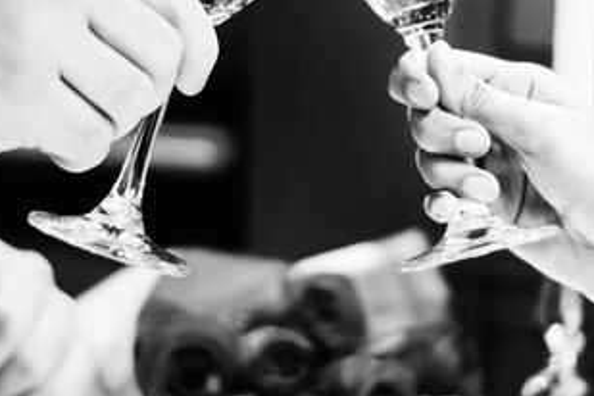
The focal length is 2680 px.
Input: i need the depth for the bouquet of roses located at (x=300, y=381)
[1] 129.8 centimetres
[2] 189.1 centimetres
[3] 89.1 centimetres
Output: [1]
